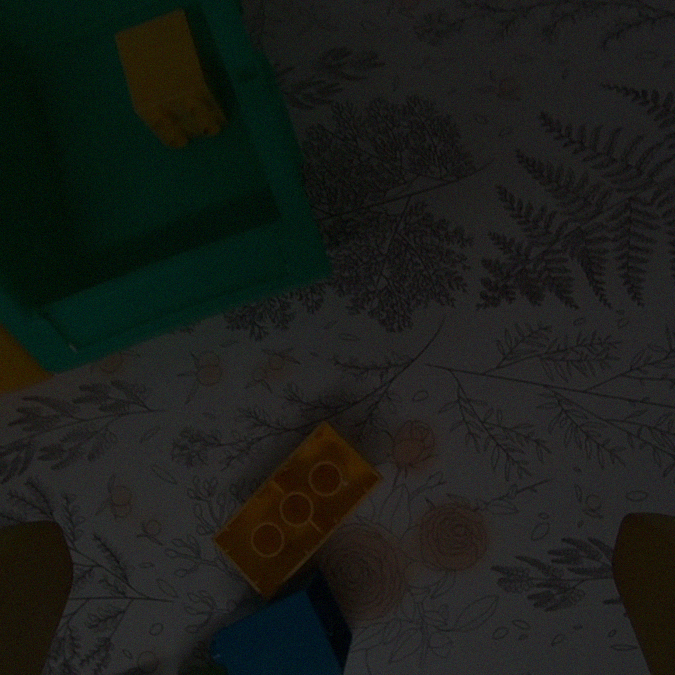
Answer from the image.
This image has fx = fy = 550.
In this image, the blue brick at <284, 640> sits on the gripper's left.
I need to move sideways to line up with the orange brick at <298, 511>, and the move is 0.6 in to the left.
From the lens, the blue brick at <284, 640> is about 7.6 in away.
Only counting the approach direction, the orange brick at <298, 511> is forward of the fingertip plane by 3.7 in.
